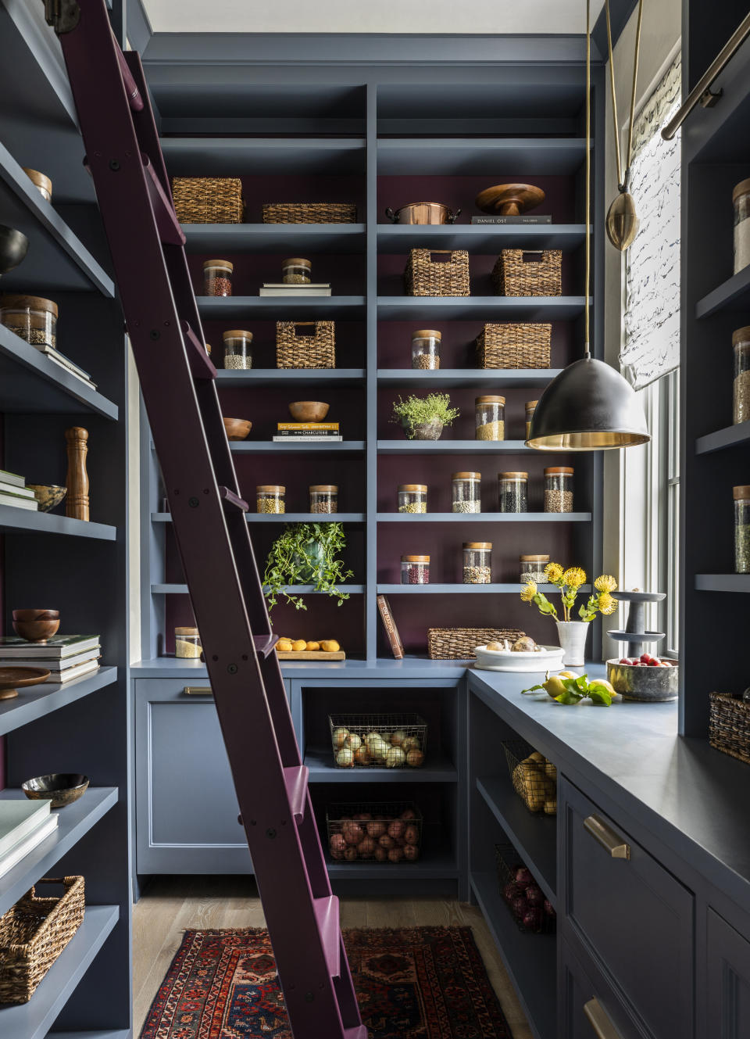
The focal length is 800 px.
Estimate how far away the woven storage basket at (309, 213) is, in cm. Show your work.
Opposite edges: (262, 213), (356, 213)
Physical size ≈ 39.5 cm
Size in the image = 356 - 262 = 94 px
Distance from the camera = focal length × physical size / size in the image = 800 × 39.5 / 94 = 336.2 cm
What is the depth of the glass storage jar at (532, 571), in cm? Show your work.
Opposite edges: (519, 561), (549, 561)
Physical size ≈ 13.0 cm
Size in the image = 549 - 519 = 30 px
Distance from the camera = focal length × physical size / size in the image = 800 × 13.0 / 30 = 346.7 cm
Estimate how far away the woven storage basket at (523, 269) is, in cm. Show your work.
Opposite edges: (492, 273), (562, 273)
Physical size ≈ 29.0 cm
Size in the image = 562 - 492 = 70 px
Distance from the camera = focal length × physical size / size in the image = 800 × 29.0 / 70 = 331.4 cm
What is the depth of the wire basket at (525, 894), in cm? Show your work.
Opposite edges: (496, 845), (549, 932)
Physical size ≈ 31.5 cm
Size in the image = √((549 - 496)² + (932 - 845)²) = 102 px
Distance from the camera = focal length × physical size / size in the image = 800 × 31.5 / 102 = 247.1 cm
